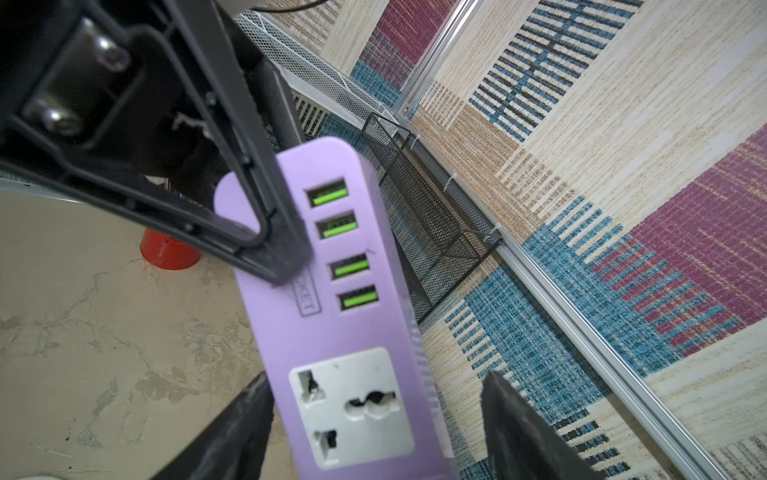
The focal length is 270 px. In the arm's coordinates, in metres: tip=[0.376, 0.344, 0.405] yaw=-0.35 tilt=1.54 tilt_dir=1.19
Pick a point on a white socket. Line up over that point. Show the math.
White socket: pixel (352, 431)
Where the gripper would land: (381, 391)
Error right in the image ≈ -0.007 m
Error up in the image ≈ -0.012 m
Image right, in the arm's axes = (cos(yaw), sin(yaw)) = (cos(-0.35), sin(-0.35)) = (0.939, -0.343)
Image up, in the arm's axes = (-sin(yaw), cos(yaw)) = (0.343, 0.939)
Move = error right × image right + error up × image up = -0.007 × (0.939, -0.343) + (-0.012) × (0.343, 0.939) = (-0.011, -0.009) m
Goal = tip + move = (0.376, 0.344) + (-0.011, -0.009) = (0.365, 0.335) m
Length of the move = √((-0.011)² + (-0.009)²) = 0.014 m
Lined up before the move (within 0.02 m)? 0.014 < 0.02, so yes
